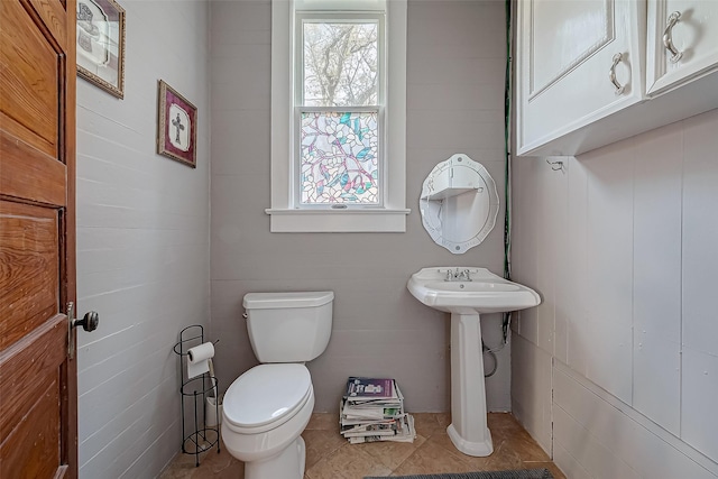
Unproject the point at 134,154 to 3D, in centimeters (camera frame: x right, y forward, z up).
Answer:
(-87, 130, 33)

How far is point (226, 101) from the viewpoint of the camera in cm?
189

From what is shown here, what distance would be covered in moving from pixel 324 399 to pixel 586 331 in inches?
53.7

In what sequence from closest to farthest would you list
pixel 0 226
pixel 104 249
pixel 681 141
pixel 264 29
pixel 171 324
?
pixel 0 226 → pixel 681 141 → pixel 104 249 → pixel 171 324 → pixel 264 29

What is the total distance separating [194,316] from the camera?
1748mm

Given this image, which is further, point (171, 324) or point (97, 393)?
point (171, 324)

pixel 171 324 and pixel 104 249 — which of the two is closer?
pixel 104 249

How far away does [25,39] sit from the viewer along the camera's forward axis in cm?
61

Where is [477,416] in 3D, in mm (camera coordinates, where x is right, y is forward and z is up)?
(561, 1597, -840)

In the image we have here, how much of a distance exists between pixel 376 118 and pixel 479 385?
5.05 feet

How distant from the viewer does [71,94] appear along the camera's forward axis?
79 cm

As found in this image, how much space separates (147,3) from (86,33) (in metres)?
0.41

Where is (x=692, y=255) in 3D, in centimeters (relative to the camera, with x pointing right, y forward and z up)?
(93, 94, -4)

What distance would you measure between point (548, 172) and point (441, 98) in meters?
0.73

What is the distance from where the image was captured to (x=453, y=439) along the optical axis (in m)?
1.67

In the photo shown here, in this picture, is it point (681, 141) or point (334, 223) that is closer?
point (681, 141)

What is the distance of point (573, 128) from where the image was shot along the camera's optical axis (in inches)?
39.8

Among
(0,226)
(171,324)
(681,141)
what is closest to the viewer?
(0,226)

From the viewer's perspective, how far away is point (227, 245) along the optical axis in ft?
6.25

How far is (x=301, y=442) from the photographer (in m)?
1.55

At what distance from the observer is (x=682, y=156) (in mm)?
964

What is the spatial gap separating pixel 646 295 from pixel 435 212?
3.40 feet

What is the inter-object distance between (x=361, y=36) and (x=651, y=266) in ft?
5.95
